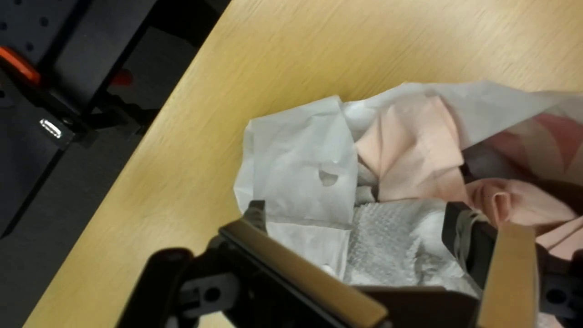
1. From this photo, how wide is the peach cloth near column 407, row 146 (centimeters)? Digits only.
6.6
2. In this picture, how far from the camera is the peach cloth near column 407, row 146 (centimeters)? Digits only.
23.8
